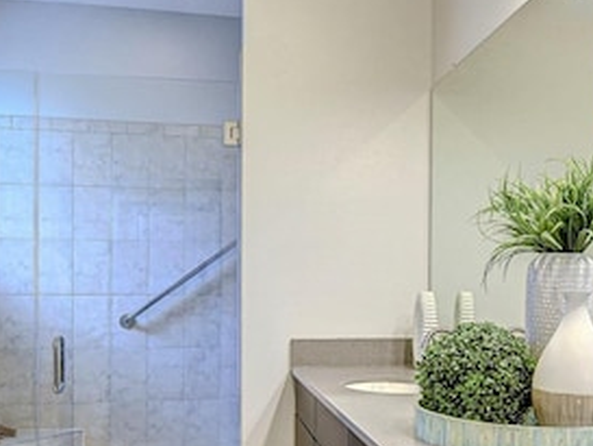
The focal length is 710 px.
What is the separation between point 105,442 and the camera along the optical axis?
345 cm

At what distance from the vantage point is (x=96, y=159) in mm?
3464

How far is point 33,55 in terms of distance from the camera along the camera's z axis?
3996 millimetres

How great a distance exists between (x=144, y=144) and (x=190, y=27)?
0.84 metres

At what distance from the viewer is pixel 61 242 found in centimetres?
340

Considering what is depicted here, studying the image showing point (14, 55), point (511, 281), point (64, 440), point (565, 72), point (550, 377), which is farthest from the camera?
point (14, 55)

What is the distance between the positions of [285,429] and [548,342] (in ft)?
4.81

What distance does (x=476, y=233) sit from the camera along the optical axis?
2.35 meters

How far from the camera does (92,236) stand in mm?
3459

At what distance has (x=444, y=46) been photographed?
2.70m

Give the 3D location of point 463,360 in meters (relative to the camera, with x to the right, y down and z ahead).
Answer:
(0.33, 0.27, 1.34)

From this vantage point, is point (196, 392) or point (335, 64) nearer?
point (335, 64)

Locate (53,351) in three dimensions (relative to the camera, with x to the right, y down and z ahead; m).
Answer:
(-1.05, 0.58, 3.29)

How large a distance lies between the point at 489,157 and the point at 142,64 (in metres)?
2.33

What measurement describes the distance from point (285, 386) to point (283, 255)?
489 millimetres

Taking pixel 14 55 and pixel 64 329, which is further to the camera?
pixel 14 55

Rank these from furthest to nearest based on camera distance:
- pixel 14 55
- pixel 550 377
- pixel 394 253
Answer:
1. pixel 14 55
2. pixel 394 253
3. pixel 550 377

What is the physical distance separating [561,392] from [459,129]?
149 centimetres

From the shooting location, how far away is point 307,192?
2.74m

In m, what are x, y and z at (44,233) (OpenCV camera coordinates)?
(-1.09, 0.06, 3.34)

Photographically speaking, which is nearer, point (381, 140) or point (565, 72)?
point (565, 72)

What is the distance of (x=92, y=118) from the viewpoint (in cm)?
348

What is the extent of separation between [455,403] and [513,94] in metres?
1.19
